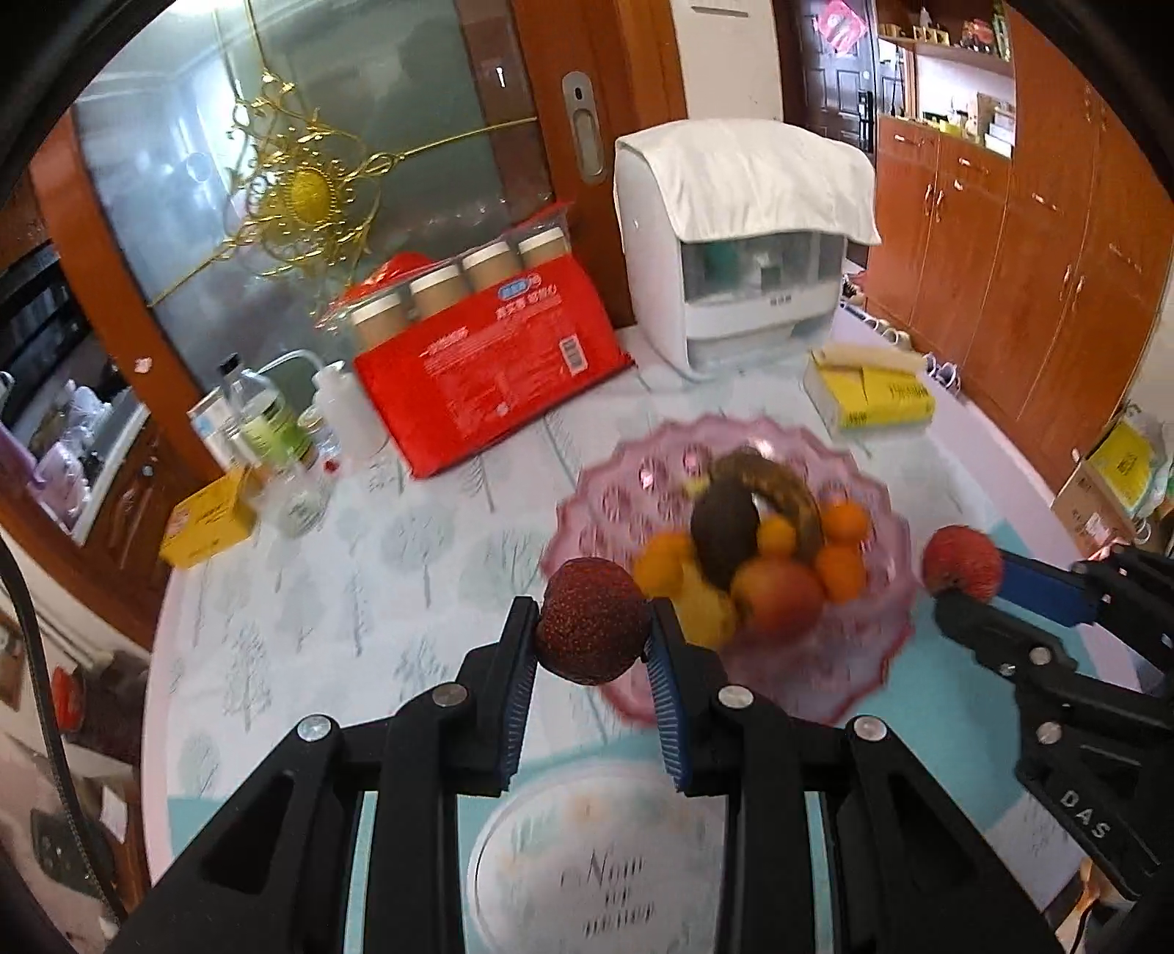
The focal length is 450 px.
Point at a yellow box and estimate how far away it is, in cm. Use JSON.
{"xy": [870, 398], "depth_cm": 39.2}
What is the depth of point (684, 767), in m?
0.066
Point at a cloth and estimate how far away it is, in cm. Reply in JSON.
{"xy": [761, 183], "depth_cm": 33.4}
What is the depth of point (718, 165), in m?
0.326
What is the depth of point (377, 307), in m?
0.392
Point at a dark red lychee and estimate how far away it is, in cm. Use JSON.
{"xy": [593, 620], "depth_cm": 10.5}
